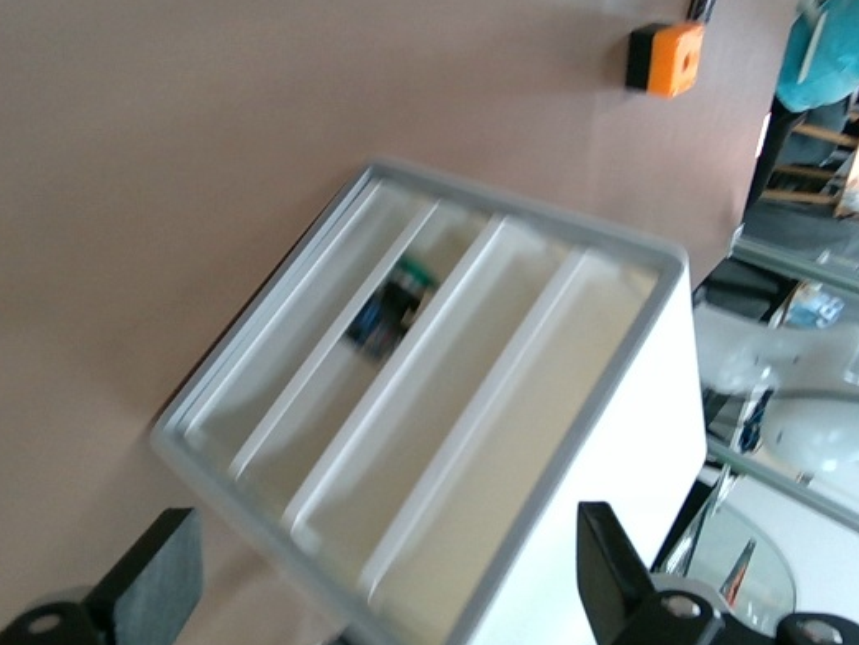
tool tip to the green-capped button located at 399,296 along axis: 31.6 centimetres
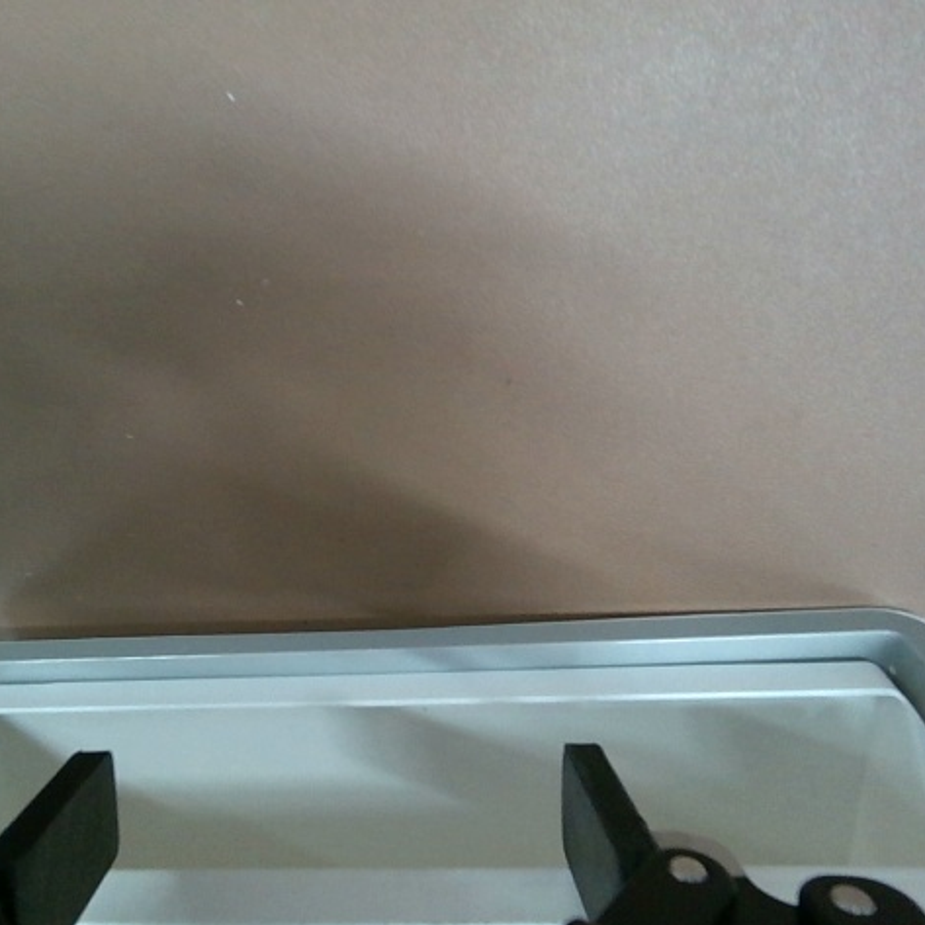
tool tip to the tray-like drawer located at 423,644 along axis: 4.8 centimetres
